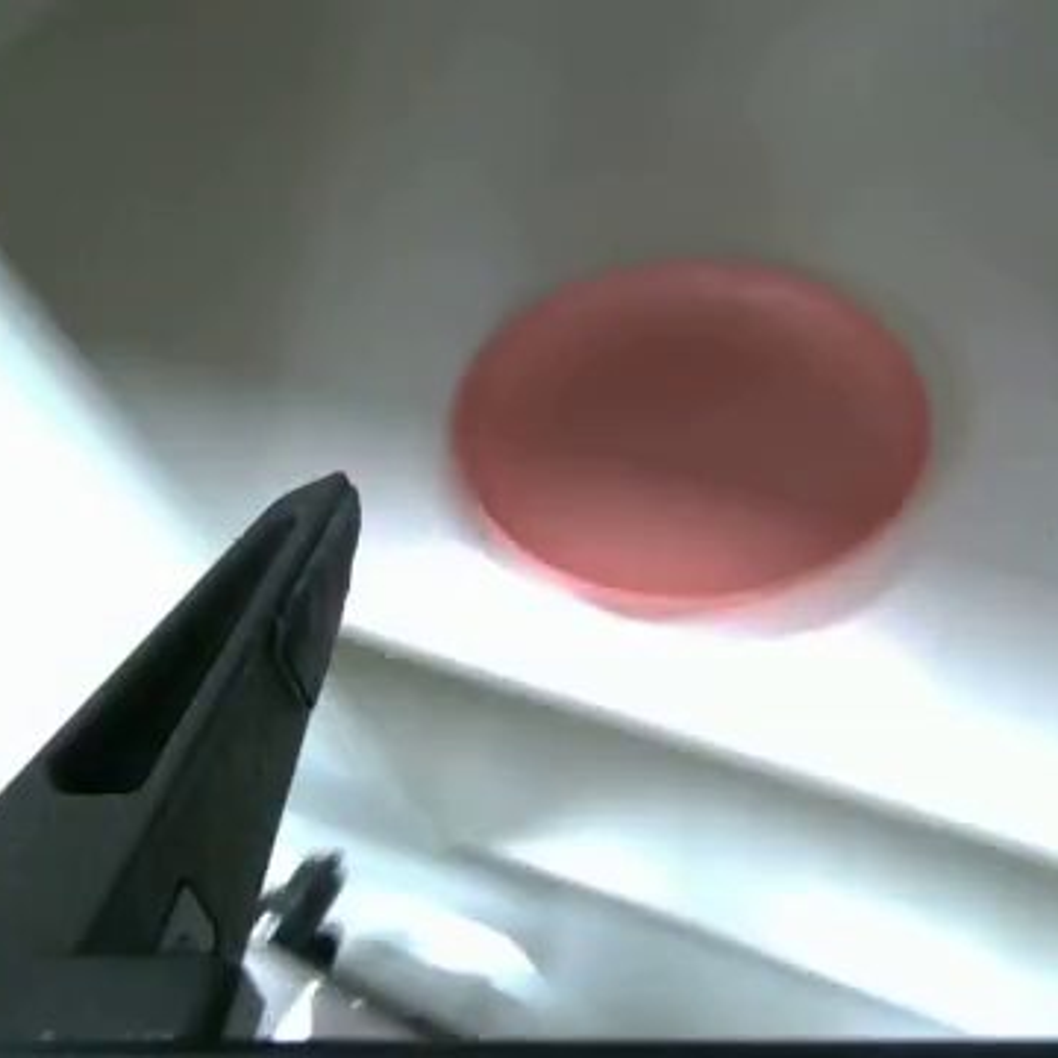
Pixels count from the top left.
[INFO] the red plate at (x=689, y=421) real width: 6 inches
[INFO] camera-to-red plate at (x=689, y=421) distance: 13 inches
